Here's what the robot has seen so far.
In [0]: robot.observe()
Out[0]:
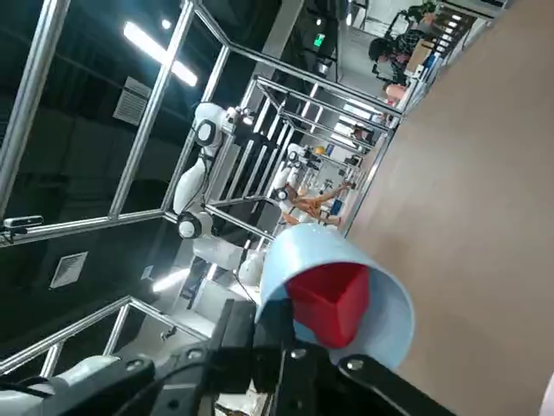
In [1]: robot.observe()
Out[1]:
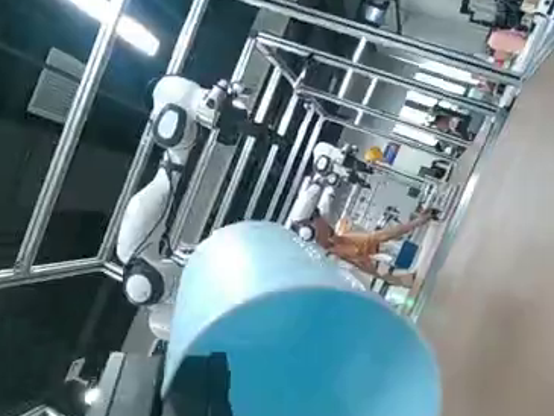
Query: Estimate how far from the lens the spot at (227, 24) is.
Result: 5.83m
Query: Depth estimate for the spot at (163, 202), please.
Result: 1.45m
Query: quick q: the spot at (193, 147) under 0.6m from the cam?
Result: No
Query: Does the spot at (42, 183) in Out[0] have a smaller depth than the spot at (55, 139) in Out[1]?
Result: Yes
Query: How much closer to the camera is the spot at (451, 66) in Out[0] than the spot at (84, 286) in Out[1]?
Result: 4.26m
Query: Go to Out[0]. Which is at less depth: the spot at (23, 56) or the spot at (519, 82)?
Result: The spot at (519, 82)
